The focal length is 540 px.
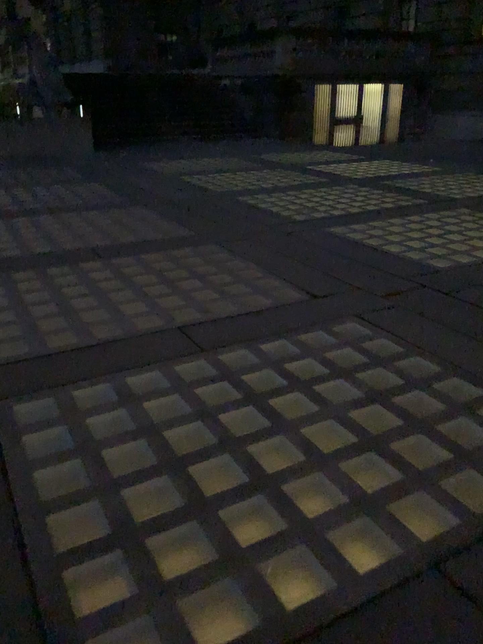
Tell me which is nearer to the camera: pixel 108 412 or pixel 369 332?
pixel 108 412

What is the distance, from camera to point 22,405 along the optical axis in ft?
8.35

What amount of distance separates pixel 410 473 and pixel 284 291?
2.03 metres

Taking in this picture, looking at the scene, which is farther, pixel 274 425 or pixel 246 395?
pixel 246 395

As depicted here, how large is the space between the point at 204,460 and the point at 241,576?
1.91 ft

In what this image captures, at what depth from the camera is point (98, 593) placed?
5.20 feet

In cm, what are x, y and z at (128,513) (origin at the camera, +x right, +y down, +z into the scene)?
(-40, 70, 189)

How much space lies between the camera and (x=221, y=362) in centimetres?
295

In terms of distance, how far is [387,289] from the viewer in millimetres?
3977

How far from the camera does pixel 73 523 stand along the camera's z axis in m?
1.85

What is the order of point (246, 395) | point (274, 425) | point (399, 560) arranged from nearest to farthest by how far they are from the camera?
point (399, 560)
point (274, 425)
point (246, 395)

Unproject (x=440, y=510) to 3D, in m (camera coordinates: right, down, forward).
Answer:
(0.71, 0.70, 1.91)

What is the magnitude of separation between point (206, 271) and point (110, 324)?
1.16 m

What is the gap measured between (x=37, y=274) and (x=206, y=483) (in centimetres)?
283

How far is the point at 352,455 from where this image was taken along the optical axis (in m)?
2.20

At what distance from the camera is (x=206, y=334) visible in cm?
327

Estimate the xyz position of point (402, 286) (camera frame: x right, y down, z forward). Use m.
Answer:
(1.22, -0.21, 4.03)

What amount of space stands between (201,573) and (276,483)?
49 centimetres

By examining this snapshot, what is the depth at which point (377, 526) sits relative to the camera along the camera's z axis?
1.85 m

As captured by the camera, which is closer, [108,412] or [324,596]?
[324,596]

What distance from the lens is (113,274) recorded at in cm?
428

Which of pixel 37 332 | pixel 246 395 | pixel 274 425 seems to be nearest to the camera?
pixel 274 425

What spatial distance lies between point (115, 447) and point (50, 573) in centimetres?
64
